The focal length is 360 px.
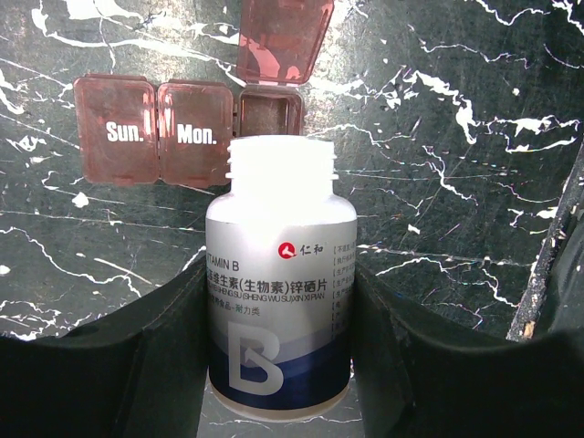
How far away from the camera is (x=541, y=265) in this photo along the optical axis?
0.737ft

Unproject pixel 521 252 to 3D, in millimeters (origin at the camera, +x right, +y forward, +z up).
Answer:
(143, 215, -18)

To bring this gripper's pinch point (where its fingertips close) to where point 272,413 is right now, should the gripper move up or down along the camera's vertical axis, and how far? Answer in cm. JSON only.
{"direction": "down", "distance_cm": 3.8}

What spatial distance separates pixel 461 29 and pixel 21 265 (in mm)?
233

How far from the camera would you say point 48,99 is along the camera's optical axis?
14.4 cm

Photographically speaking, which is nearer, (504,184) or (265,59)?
(265,59)

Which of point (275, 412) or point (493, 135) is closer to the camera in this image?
point (275, 412)

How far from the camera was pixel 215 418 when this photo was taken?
210 millimetres

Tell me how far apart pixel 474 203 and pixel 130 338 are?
190mm

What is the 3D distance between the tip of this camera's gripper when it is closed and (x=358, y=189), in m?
0.061

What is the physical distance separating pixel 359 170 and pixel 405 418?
125mm

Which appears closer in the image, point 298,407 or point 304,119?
point 298,407

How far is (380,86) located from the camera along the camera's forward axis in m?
0.168

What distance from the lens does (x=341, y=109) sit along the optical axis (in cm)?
16.8

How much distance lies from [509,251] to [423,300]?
6.0cm

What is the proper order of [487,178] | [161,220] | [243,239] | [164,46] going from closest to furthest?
[243,239]
[164,46]
[161,220]
[487,178]

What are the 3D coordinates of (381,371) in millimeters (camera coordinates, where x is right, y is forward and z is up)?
(25, 93, -39)

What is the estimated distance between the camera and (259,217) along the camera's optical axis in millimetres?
99

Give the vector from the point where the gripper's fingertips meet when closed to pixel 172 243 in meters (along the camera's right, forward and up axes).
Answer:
(-0.052, 0.023, 0.008)

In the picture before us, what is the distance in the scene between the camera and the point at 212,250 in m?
0.110

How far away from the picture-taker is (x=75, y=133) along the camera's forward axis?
150 mm

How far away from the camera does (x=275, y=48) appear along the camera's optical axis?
120 millimetres

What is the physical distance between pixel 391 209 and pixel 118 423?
0.516 ft

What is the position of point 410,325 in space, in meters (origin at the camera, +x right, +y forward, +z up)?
(0.028, 0.080, -0.023)

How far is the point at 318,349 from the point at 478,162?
0.475ft

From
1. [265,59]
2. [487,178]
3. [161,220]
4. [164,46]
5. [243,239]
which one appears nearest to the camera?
[243,239]

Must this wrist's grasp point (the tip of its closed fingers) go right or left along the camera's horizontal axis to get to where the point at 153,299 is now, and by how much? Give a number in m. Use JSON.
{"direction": "left", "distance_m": 0.034}
